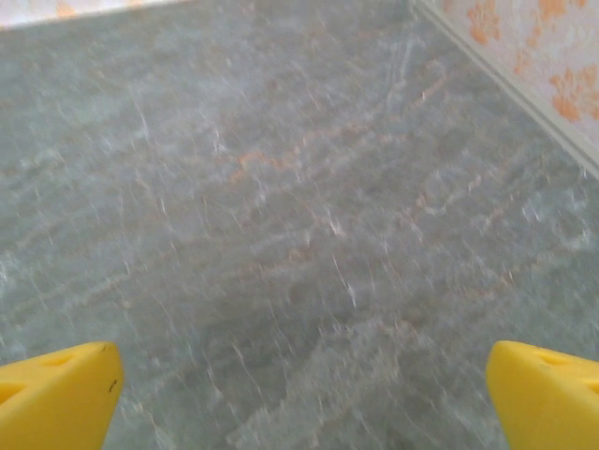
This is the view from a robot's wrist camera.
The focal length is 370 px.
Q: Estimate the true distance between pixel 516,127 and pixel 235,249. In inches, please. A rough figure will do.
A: 8 inches.
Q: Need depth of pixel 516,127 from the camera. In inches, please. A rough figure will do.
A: 10 inches.
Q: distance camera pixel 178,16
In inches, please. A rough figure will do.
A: 14 inches.
